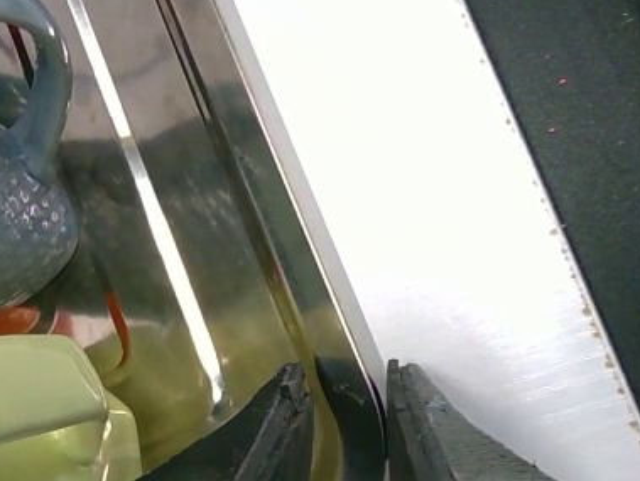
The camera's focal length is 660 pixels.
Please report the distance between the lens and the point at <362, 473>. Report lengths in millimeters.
145mm
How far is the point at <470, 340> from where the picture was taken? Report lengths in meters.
0.141m
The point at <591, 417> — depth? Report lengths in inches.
5.1in
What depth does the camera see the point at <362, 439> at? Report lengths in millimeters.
146mm
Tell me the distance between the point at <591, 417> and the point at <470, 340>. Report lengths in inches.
1.2in
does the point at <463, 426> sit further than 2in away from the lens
yes
